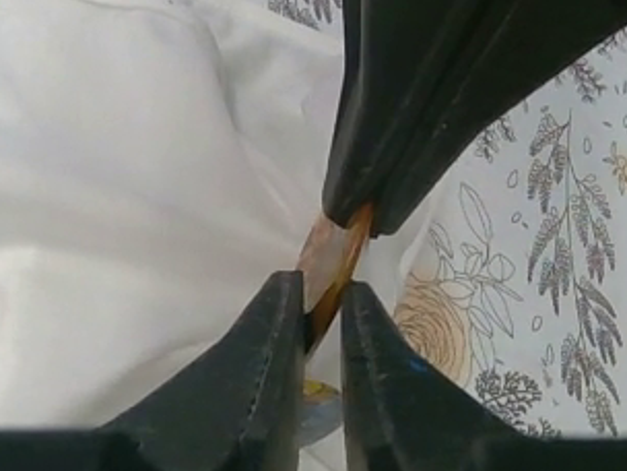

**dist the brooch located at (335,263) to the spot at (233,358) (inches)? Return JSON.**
{"estimate_in": 2.0}

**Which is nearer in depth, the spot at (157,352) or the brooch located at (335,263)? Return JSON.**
{"estimate": "brooch located at (335,263)"}

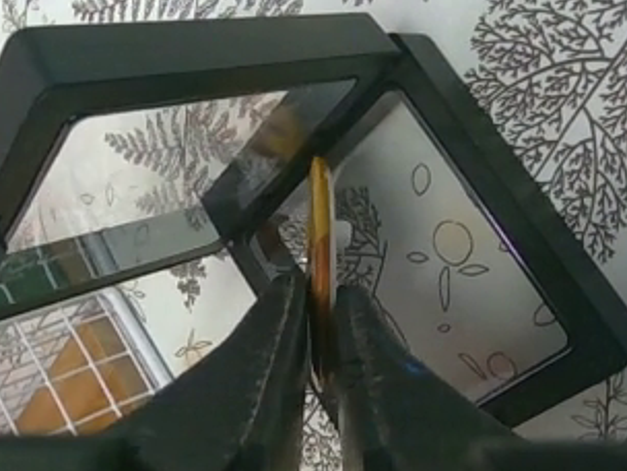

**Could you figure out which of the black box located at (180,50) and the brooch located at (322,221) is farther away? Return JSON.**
{"estimate": "brooch"}

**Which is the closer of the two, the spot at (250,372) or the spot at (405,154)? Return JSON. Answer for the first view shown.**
{"estimate": "spot at (250,372)"}

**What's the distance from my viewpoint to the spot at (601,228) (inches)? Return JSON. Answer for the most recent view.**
{"estimate_in": 5.4}

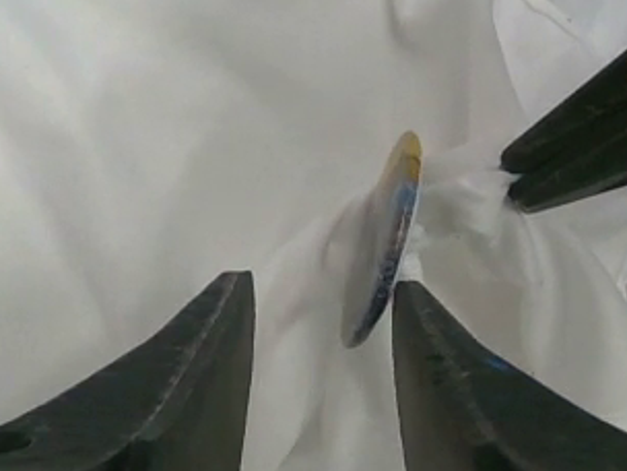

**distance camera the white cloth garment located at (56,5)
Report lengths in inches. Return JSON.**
{"estimate_in": 6.5}

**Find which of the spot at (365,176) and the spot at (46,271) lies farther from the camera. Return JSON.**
{"estimate": "spot at (365,176)"}

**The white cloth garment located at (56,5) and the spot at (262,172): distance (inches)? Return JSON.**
{"estimate_in": 2.3}

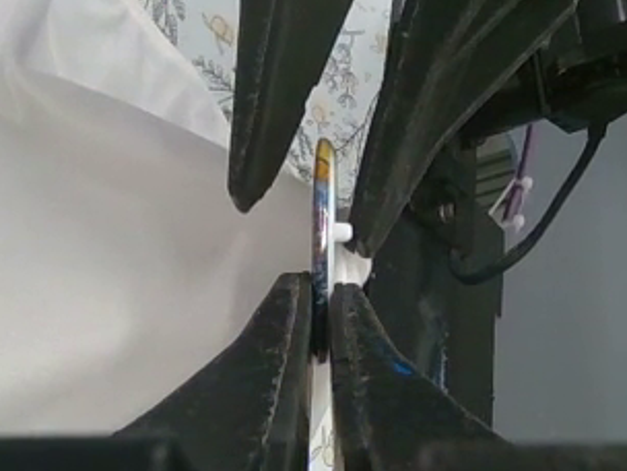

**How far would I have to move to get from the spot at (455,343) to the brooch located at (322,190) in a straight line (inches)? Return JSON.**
{"estimate_in": 12.7}

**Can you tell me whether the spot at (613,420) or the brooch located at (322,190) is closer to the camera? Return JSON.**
{"estimate": "brooch located at (322,190)"}

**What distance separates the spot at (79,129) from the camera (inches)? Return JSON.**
{"estimate_in": 11.0}

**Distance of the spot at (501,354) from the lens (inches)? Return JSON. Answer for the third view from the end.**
{"estimate_in": 6.1}

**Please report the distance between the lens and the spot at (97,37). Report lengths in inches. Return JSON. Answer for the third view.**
{"estimate_in": 6.7}

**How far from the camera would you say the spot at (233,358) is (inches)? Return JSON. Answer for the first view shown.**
{"estimate_in": 4.0}

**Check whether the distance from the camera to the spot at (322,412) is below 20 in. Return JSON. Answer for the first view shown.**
{"estimate": true}

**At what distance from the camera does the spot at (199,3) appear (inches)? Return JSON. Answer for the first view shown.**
{"estimate_in": 9.4}

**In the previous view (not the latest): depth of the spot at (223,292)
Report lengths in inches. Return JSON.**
{"estimate_in": 5.2}

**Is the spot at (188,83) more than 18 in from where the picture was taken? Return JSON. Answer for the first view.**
{"estimate": false}

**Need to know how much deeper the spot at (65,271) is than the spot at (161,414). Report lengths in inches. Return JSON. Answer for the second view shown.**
{"estimate_in": 2.5}

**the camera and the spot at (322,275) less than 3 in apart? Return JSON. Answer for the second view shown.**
{"estimate": false}

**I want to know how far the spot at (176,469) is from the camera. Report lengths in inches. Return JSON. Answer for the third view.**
{"estimate_in": 2.6}

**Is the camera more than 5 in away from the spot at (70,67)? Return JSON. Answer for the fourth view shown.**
{"estimate": true}

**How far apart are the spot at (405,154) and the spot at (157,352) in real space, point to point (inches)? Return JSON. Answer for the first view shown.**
{"estimate_in": 3.9}

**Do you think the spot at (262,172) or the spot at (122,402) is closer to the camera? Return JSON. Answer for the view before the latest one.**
{"estimate": "spot at (122,402)"}

